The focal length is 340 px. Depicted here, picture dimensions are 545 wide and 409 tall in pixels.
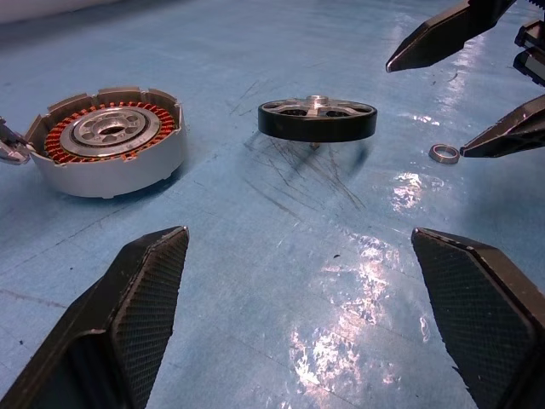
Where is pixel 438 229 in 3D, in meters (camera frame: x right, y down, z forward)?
(0.094, 0.012, 0.188)

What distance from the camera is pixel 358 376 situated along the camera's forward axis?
5.20 inches

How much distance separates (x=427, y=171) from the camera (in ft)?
0.753

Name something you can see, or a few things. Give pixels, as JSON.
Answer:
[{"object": "small loose metal ring", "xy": [444, 153]}]

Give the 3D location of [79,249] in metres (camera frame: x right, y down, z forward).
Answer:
(-0.104, 0.023, 0.182)

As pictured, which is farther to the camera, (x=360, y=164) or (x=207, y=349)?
(x=360, y=164)

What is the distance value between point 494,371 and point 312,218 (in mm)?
134

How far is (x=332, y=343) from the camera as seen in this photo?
0.142 meters

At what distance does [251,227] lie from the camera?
19.3cm

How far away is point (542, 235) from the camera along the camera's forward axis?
183 mm

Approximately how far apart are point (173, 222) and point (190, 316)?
0.205 ft

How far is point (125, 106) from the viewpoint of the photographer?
0.803 ft

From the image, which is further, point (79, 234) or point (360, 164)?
point (360, 164)

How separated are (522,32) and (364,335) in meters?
0.194

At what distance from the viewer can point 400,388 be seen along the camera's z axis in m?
0.129

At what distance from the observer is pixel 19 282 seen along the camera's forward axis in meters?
0.166

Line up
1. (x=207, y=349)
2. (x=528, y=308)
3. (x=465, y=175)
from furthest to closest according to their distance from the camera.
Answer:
(x=465, y=175) → (x=207, y=349) → (x=528, y=308)
